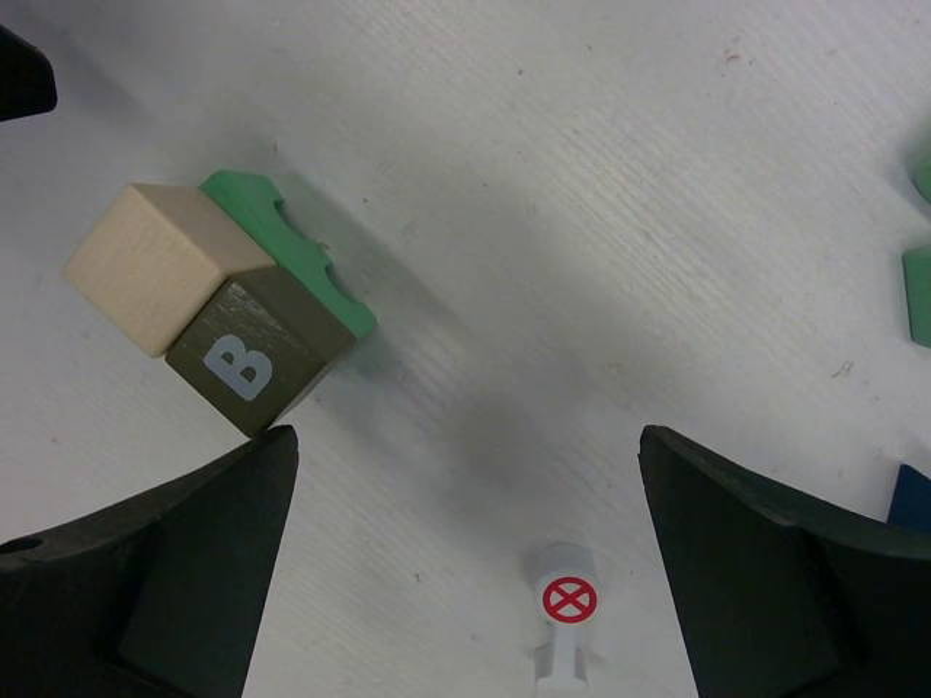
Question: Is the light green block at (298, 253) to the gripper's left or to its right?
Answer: left

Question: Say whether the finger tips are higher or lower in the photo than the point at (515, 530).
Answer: higher

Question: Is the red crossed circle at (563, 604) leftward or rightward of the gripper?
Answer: right

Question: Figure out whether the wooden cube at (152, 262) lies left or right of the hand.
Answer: left

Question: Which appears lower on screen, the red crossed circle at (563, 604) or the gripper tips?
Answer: the red crossed circle at (563, 604)

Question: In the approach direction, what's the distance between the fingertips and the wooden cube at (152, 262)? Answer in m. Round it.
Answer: roughly 0.02 m

